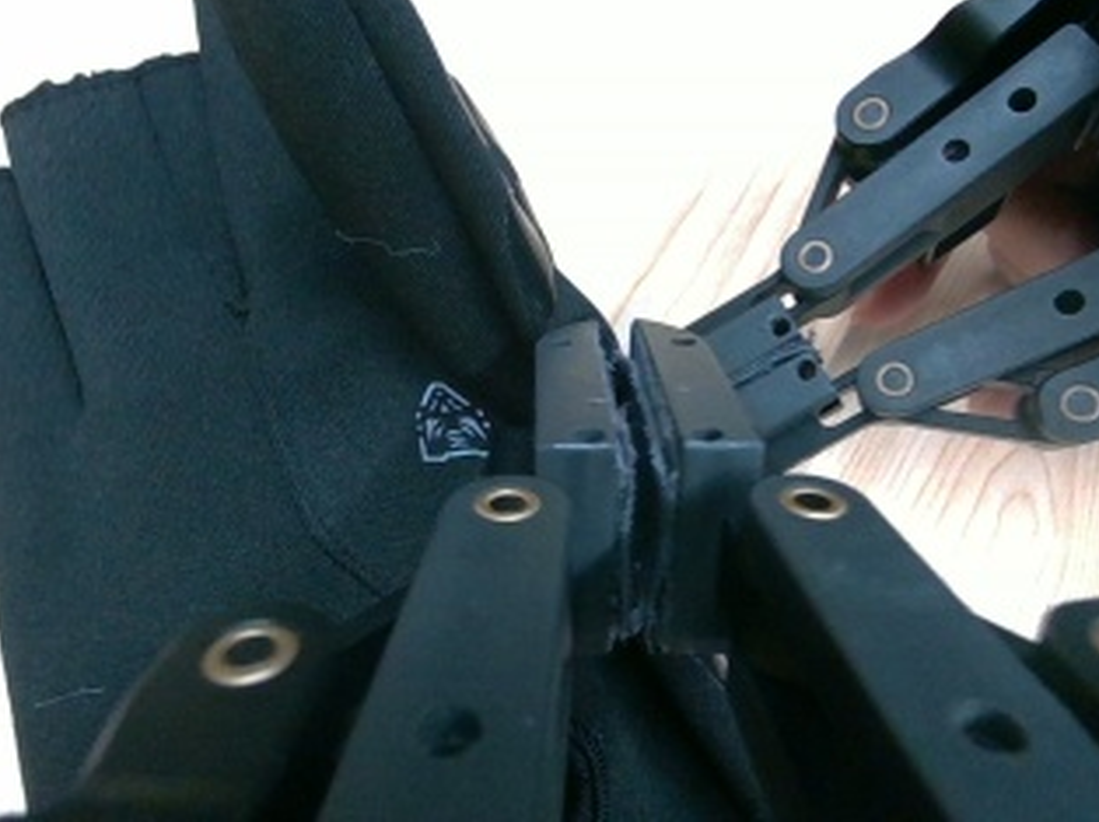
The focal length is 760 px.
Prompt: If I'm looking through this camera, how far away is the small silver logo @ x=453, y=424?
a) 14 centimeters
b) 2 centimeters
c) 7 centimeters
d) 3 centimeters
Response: a) 14 centimeters

